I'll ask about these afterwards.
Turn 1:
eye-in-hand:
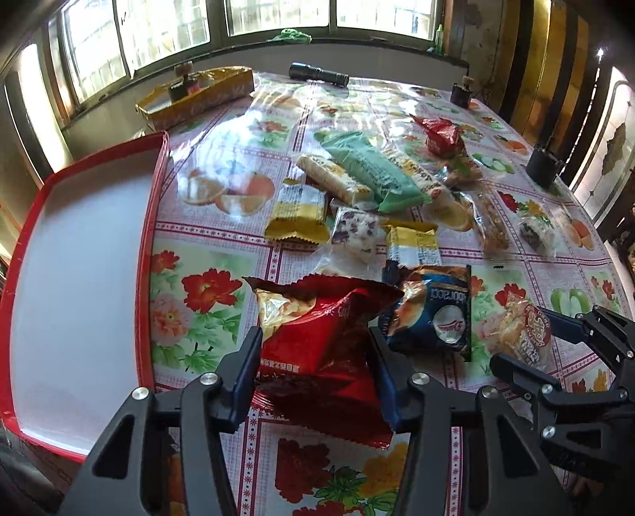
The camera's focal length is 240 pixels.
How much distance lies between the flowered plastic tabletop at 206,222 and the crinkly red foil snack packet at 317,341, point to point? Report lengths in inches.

~5.9 in

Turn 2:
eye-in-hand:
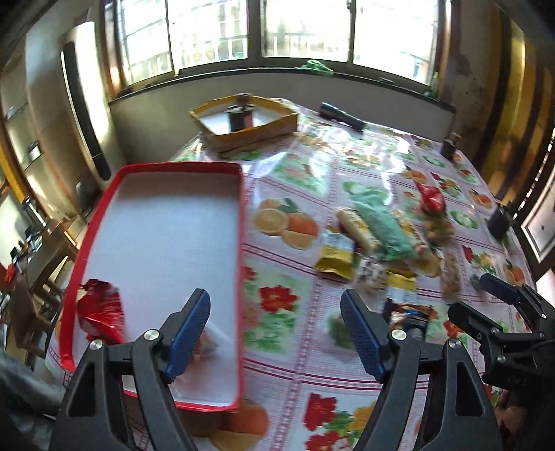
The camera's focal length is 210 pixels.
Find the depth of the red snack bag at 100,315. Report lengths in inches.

~5.3 in

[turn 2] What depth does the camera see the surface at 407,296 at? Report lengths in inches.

~8.3 in

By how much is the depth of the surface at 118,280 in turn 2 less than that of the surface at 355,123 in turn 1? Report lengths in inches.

5.2 in

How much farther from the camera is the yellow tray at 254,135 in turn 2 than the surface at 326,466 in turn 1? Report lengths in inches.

10.9 in

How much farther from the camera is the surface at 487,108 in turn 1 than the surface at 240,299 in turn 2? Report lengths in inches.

10.5 in

